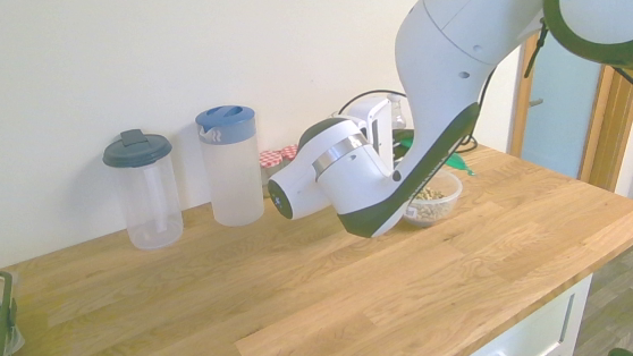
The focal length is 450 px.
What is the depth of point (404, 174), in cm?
55.4
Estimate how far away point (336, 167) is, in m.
0.620
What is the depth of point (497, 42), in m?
0.435
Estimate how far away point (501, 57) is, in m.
0.456
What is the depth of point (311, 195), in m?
0.678
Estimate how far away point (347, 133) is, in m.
0.632
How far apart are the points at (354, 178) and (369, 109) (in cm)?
18.7
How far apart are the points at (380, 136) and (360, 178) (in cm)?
19.9
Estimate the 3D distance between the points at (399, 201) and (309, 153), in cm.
14.6
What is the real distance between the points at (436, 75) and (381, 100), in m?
0.310
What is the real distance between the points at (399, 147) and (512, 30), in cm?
43.3
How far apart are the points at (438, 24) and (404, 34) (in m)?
0.047
